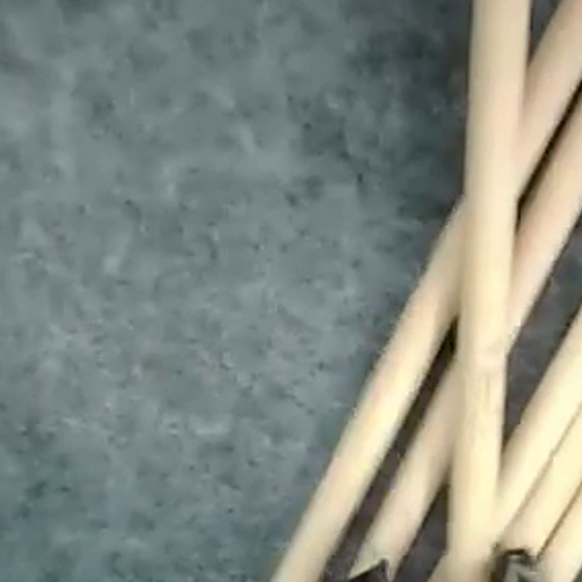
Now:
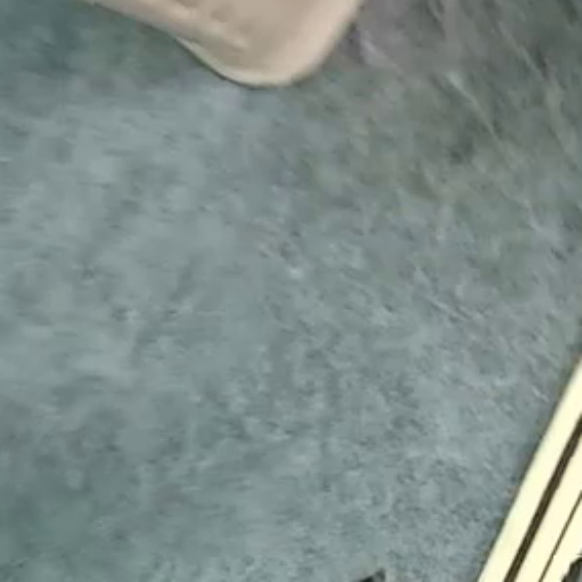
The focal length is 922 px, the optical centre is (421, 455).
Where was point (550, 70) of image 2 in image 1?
out of view
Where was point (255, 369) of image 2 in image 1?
out of view
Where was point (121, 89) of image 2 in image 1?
out of view
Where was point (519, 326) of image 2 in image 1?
[242, 325]
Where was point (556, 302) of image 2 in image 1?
[305, 283]
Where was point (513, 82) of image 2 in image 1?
out of view
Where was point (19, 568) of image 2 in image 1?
out of view
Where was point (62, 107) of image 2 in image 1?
out of view
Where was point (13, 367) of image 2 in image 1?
out of view
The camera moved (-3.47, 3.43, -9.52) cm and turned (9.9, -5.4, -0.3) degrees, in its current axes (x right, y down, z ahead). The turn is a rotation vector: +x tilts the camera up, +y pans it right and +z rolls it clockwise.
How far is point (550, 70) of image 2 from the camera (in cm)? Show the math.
Match in image 1: out of view, so can't triangulate
Depth ≈ 20.3 cm
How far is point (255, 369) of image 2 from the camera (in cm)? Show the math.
Match in image 1: out of view, so can't triangulate
Depth ≈ 23.1 cm
